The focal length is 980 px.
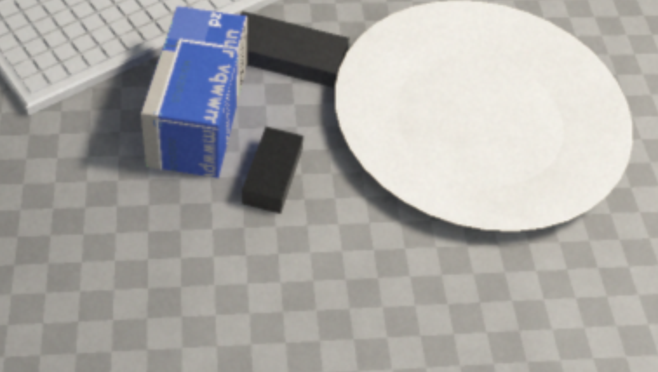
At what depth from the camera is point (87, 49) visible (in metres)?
0.867

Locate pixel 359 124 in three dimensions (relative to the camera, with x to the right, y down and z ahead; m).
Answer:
(0.026, -0.053, 0.843)

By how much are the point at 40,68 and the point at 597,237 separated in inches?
19.42

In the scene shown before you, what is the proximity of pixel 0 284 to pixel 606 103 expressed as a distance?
1.750 feet

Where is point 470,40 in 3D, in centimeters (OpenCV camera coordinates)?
(13.3, -13.6, 92.2)

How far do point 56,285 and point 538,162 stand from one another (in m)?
0.411

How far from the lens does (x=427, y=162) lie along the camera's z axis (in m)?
0.841

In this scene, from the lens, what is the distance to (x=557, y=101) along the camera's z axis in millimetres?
892

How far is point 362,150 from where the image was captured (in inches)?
32.41

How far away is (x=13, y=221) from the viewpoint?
77.7 cm

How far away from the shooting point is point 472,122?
2.857 feet

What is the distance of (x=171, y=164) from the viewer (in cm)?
81.0

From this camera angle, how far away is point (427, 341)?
0.749 meters

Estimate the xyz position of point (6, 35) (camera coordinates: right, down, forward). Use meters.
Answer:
(-0.289, -0.135, 0.867)

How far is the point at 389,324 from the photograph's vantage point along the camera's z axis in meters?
0.755
